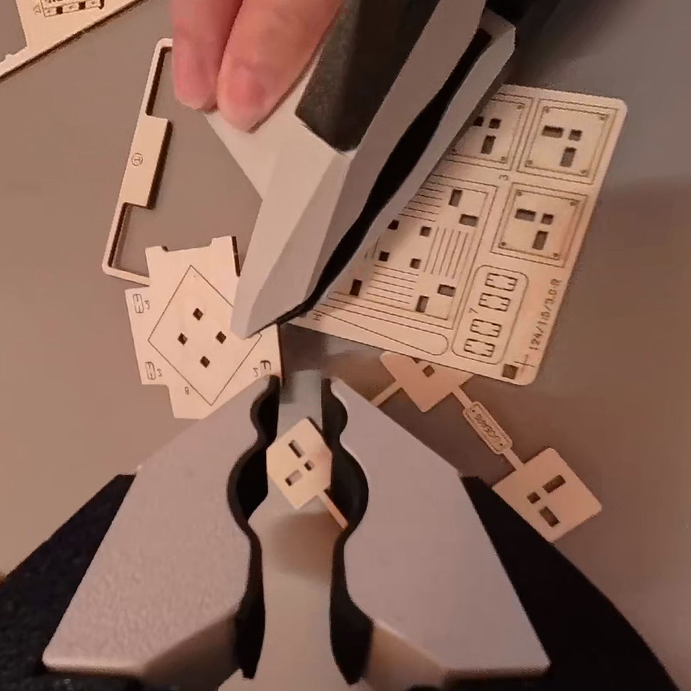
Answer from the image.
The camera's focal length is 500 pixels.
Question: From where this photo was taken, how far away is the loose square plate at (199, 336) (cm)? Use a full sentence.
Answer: Seen from the camera, the loose square plate at (199, 336) lies at a depth of 17.2 cm.

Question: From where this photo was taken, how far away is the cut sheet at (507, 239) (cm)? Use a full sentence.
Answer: Seen from the camera, the cut sheet at (507, 239) lies at a depth of 17.6 cm.

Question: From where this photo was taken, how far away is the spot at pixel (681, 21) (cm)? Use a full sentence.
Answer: Seen from the camera, the spot at pixel (681, 21) lies at a depth of 17.8 cm.

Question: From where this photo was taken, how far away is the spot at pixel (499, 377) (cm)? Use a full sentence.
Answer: Seen from the camera, the spot at pixel (499, 377) lies at a depth of 17.0 cm.

